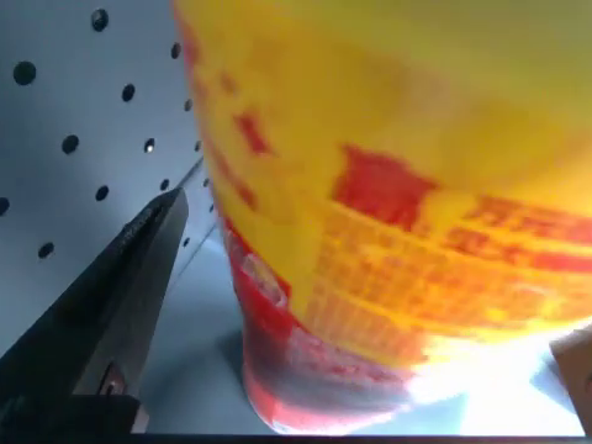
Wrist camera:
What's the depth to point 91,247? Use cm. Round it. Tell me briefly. Somewhere near 14 cm.
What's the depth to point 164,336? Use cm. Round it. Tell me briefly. It's 20 cm away.
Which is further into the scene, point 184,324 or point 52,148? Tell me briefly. I think point 184,324.
